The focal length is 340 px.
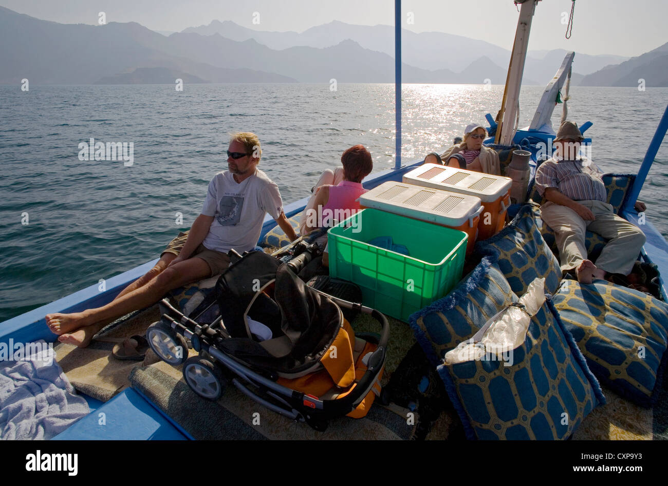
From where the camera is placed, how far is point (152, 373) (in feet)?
7.52

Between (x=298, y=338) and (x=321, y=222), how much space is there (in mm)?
1671

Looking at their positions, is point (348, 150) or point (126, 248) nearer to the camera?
point (348, 150)

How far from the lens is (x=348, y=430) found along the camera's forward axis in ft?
6.15

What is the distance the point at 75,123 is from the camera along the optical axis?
21.1 m

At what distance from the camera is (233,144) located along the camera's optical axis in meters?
3.06

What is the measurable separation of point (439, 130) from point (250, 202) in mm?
22065

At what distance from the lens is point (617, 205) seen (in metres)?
4.32

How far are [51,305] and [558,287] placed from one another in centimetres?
428

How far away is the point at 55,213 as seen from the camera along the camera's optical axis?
333 inches

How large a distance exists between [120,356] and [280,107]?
3269 centimetres

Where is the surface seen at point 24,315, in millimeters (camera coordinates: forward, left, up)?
(2855, 2564, -598)

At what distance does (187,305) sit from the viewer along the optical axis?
267 centimetres

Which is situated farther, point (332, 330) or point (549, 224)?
point (549, 224)

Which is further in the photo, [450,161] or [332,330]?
[450,161]

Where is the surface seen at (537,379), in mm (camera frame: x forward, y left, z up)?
(1695, -1002, -671)

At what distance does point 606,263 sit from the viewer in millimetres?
3258

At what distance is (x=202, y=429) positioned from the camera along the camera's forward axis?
194 centimetres

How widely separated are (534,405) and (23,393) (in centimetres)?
317

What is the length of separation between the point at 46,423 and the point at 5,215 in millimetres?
8922

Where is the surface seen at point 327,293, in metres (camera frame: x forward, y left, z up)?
(2.42, 0.05, -0.35)

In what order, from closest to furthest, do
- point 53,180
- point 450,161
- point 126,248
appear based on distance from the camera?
point 450,161
point 126,248
point 53,180

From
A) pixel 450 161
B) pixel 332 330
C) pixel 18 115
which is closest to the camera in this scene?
pixel 332 330
